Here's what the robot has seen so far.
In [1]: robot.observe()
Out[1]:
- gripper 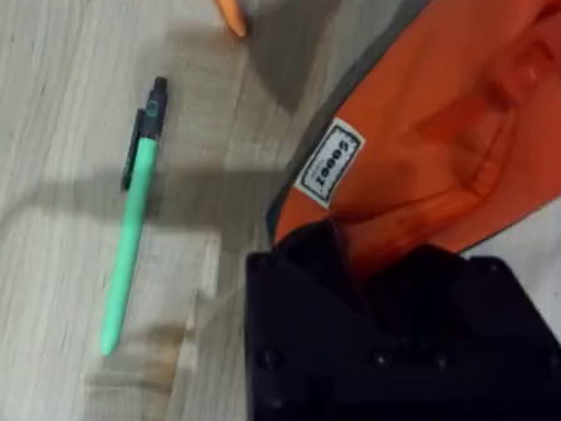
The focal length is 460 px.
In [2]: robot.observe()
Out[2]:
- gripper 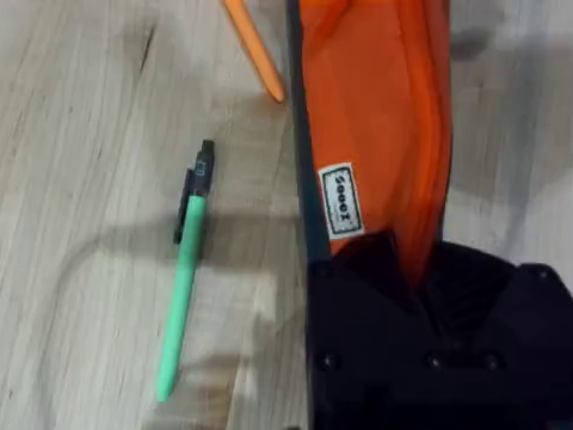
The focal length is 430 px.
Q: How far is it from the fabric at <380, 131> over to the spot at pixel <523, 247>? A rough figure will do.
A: about 14 cm
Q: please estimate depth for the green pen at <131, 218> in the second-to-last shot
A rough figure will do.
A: about 23 cm
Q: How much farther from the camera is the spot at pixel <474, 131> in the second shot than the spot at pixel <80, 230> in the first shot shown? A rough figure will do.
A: 4 cm
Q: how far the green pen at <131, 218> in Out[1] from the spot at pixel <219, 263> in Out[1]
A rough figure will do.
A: about 5 cm
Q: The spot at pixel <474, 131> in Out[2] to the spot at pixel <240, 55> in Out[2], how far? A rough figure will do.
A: about 16 cm
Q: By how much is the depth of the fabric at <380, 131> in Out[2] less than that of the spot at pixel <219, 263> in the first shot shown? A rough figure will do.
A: 5 cm
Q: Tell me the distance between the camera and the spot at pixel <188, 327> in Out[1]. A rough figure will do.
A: about 24 cm
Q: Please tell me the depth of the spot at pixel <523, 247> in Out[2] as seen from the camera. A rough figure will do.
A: about 27 cm
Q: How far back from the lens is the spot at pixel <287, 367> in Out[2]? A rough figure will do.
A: about 25 cm
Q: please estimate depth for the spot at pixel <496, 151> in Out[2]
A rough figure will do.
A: about 27 cm
